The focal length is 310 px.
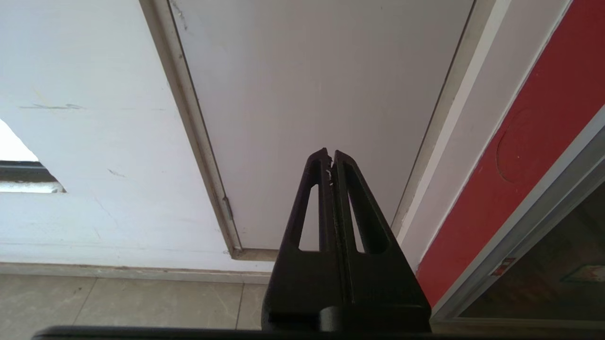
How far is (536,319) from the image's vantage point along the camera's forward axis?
88.0cm

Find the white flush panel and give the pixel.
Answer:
(321,94)

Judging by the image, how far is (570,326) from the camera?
0.90 metres
